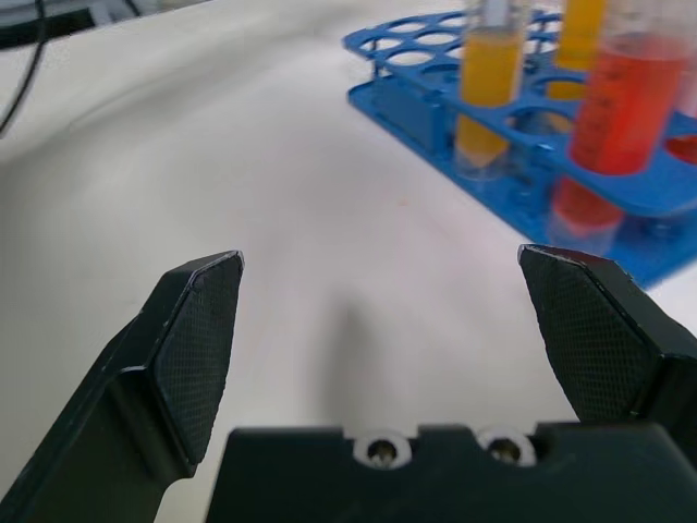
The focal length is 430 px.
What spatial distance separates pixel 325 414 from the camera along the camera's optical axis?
0.146 meters

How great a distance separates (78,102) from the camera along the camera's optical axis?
1.198 ft

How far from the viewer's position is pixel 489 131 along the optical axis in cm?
21.0

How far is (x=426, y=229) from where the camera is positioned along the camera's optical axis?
0.695ft

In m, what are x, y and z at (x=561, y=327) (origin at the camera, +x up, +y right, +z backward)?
(-0.013, 0.044, -0.086)

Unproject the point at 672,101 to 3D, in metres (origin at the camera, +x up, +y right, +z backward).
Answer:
(0.054, 0.111, -0.144)

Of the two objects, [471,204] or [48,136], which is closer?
[471,204]

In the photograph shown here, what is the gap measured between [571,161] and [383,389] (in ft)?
0.377

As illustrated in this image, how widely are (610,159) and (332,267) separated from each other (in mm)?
118

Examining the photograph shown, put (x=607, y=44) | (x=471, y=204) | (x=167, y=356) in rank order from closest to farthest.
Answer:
(x=167, y=356) < (x=607, y=44) < (x=471, y=204)

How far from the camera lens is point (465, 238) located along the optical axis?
20.5 centimetres

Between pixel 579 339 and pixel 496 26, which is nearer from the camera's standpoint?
pixel 579 339

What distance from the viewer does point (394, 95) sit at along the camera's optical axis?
26.3cm

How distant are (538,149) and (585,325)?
123 millimetres

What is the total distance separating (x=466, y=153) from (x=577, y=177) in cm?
7.1

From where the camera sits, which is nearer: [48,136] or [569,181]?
[569,181]

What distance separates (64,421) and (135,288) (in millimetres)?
156

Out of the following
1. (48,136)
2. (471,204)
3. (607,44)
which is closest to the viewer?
(607,44)

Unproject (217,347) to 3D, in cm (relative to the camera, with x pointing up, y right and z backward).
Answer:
(-1.7, -2.5, -8.4)

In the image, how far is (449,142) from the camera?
0.246 m

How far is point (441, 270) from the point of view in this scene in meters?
0.191

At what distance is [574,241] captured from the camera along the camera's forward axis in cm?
18.5

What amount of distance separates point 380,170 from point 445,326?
0.117 meters
